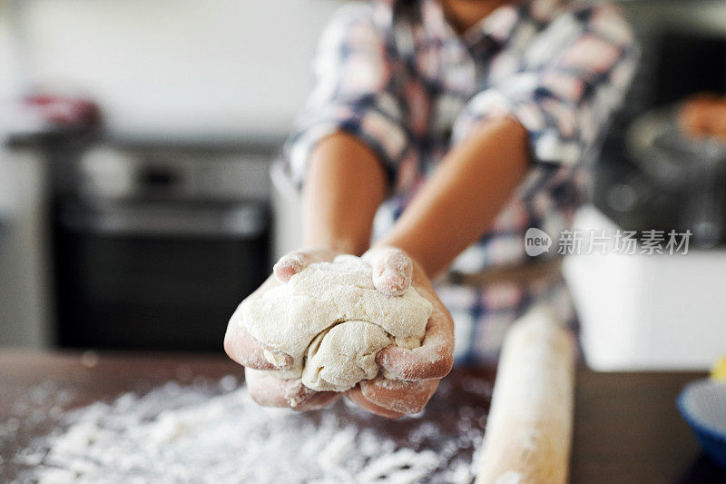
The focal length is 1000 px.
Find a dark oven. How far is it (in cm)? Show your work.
Pixel: (158, 243)
Edges: (56, 325), (269, 156)
Apparent size = sqrt((269 - 56)^2 + (325 - 156)^2) = 272 px
Real size: about 68.1 cm
Depth = focal length * real size / apparent size = 1000 * 68.1 / 272 = 250.4 cm
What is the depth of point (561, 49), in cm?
131.2
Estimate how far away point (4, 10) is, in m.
2.81
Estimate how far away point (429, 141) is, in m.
1.44
